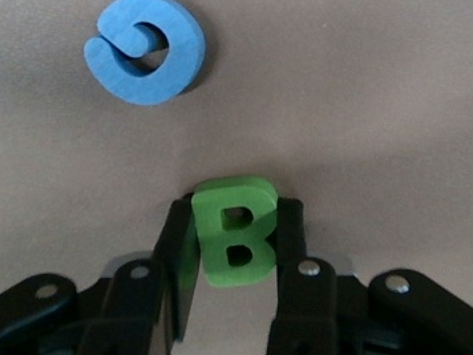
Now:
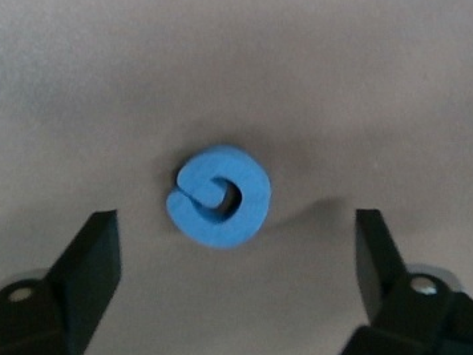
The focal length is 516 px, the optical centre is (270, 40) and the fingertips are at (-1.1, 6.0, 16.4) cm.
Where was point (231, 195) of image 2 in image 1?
[157, 46]
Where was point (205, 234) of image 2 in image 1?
[126, 88]
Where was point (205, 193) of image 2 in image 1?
[127, 40]
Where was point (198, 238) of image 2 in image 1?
[119, 92]
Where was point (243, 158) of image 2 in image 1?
[175, 5]
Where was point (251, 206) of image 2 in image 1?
[179, 59]
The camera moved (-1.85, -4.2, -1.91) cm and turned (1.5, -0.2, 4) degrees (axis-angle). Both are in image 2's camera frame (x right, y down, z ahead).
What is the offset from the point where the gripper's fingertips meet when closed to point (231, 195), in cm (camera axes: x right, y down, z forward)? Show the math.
In image 1: (157, 46)
Lens distortion: small
With the camera's turn undone = (157, 46) rotated by (-1.5, 0.2, -4) degrees = (160, 67)
Disparity in y = 67 - 195 = -128 px
Pixels from centre = 67 - 40 = 27 px
Depth = (focal length * move down - pixels from centre * move ahead) / disparity = (516 * (-4.2) - 27 * (-1.91)) / (-128) = (-2167.2 - (-51.57)) / (-128) = -2115.63 / (-128) = 16.5 cm
Right of the camera = (x - centre x) * depth / focal length = (231 - 270) * 16.5 / 516 = -1.2 cm
Down from the camera = (y - centre y) * depth / focal length = (195 - 40) * 16.5 / 516 = 5.0 cm
Offset = (right, down, depth) - fingertips = (-1.2, 5.0, 16.5) - (-1.1, 6.0, 16.4) = (-0.1, -1.0, 0.1) cm
Between the fingers? yes
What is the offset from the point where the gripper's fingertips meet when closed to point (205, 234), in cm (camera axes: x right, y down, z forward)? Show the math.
In image 1: (126, 88)
Lens distortion: small
With the camera's turn undone = (126, 88) rotated by (-1.5, 0.2, -4) degrees = (132, 111)
Disparity in y = 111 - 234 = -123 px
Pixels from centre = 111 - 40 = 71 px
Depth = (focal length * move down - pixels from centre * move ahead) / disparity = (516 * (-4.2) - 71 * (-1.91)) / (-123) = (-2167.2 - (-135.61)) / (-123) = -2031.59 / (-123) = 16.5 cm
Right of the camera = (x - centre x) * depth / focal length = (205 - 270) * 16.5 / 516 = -2.1 cm
Down from the camera = (y - centre y) * depth / focal length = (234 - 40) * 16.5 / 516 = 6.2 cm
Offset = (right, down, depth) - fingertips = (-2.1, 6.2, 16.5) - (-1.1, 6.0, 16.4) = (-1.0, 0.2, 0.1) cm
Between the fingers? yes
